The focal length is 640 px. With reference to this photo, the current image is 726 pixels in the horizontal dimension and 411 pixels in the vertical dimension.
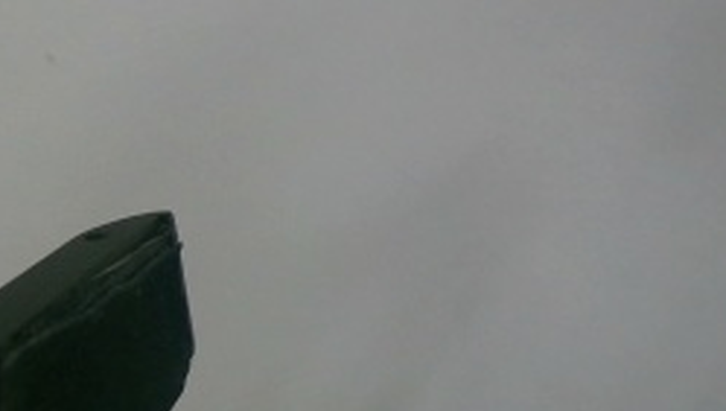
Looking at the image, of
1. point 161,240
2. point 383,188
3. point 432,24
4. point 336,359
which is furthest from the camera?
point 432,24

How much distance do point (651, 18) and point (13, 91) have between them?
243mm

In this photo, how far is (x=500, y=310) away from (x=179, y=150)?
4.87 inches

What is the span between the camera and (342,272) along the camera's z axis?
8.23 inches

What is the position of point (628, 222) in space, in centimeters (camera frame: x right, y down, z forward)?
(9.3, 0.6, 21.2)

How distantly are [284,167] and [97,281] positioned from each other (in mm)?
153

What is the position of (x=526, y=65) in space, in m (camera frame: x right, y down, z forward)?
(0.064, -0.054, 0.244)

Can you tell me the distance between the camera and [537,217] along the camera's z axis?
21.5 cm

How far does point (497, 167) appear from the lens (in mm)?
224

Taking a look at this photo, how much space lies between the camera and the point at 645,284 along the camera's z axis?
0.202 metres

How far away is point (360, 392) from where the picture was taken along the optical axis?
0.627 feet

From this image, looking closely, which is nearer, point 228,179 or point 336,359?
point 336,359

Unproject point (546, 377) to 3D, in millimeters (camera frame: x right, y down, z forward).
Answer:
(58, 54, 190)

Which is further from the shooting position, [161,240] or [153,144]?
[153,144]

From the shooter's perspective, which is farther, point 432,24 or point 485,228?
point 432,24

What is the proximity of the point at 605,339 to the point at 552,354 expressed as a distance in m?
0.018

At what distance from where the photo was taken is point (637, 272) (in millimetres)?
204

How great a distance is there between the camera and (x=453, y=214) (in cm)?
21.6

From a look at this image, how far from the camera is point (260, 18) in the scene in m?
0.258

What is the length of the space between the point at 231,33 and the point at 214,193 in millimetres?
68

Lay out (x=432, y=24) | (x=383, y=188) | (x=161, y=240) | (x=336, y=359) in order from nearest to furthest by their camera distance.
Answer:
(x=161, y=240) → (x=336, y=359) → (x=383, y=188) → (x=432, y=24)

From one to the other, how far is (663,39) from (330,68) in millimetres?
133

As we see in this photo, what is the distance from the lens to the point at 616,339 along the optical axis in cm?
19.4
